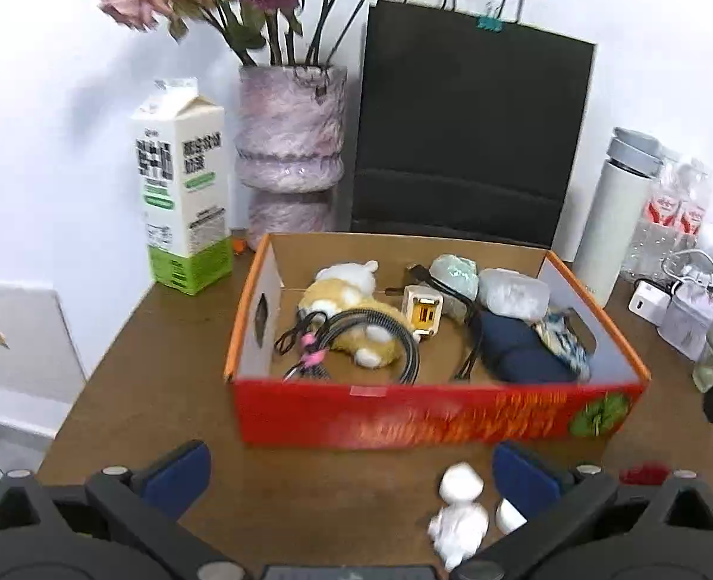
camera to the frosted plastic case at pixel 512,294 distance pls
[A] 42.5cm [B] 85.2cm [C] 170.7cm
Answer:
A
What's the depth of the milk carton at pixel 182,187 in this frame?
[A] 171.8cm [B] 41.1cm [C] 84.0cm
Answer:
B
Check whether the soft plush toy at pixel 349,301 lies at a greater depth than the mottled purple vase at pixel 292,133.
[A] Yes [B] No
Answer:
B
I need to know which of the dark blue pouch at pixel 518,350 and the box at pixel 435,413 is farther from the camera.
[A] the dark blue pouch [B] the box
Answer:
A
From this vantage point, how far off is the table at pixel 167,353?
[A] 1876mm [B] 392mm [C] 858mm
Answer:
B
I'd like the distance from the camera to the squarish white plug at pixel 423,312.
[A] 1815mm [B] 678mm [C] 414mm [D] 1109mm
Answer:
C
